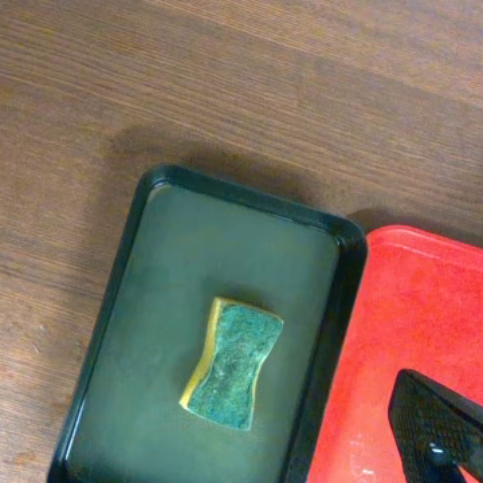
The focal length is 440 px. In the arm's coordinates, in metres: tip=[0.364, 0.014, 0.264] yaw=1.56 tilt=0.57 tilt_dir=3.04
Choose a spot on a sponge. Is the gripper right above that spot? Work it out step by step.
Sponge: at (246, 328)
Going straight down, the gripper lands at: (158, 317)
Offset right in the picture ≈ 0.068 m
Offset up in the picture ≈ -0.006 m
Picture right, in the arm's axes = (cos(yaw), sin(yaw)) = (cos(1.56), sin(1.56)) = (0.011, 1.000)
Picture up, in the arm's axes = (-sin(yaw), cos(yaw)) = (-1.000, 0.011)
Move = offset right × picture right + offset up × picture up = 0.068 × (0.011, 1.000) + (-0.006) × (-1.000, 0.011) = (0.007, 0.068) m
New position = tip + move = (0.364, 0.014) + (0.007, 0.068) = (0.371, 0.082) m
Distance to move = √(0.007² + 0.068²) = 0.068 m
Lined up (within 0.02 m)? 0.068 ≥ 0.02, so no
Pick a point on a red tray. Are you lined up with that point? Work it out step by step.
Red tray: at (471, 317)
Going straight down, the gripper lands at: (158, 317)
Offset right in the picture ≈ 0.276 m
Offset up in the picture ≈ 0.001 m
Picture right, in the arm's axes = (cos(yaw), sin(yaw)) = (cos(1.56), sin(1.56)) = (0.011, 1.000)
Picture up, in the arm's axes = (-sin(yaw), cos(yaw)) = (-1.000, 0.011)
Move = offset right × picture right + offset up × picture up = 0.276 × (0.011, 1.000) + 0.001 × (-1.000, 0.011) = (0.002, 0.276) m
New position = tip + move = (0.364, 0.014) + (0.002, 0.276) = (0.366, 0.290) m
Distance to move = √(0.002² + 0.276²) = 0.276 m
Lined up (within 0.02 m)? 0.276 ≥ 0.02, so no
